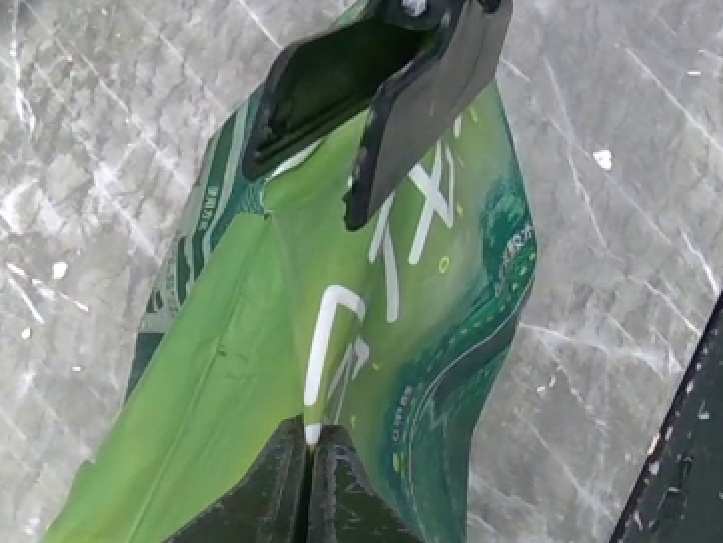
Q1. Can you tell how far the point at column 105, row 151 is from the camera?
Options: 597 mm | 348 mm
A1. 348 mm

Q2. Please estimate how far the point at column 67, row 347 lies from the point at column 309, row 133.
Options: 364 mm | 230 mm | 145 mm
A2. 230 mm

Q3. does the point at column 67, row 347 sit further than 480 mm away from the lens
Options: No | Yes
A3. No

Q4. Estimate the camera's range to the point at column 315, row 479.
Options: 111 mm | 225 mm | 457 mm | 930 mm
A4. 111 mm

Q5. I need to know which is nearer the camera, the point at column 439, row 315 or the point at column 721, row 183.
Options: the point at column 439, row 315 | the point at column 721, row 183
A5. the point at column 439, row 315

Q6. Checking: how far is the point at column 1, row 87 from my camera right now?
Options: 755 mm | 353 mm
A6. 353 mm

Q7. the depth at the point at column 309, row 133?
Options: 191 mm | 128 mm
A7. 128 mm

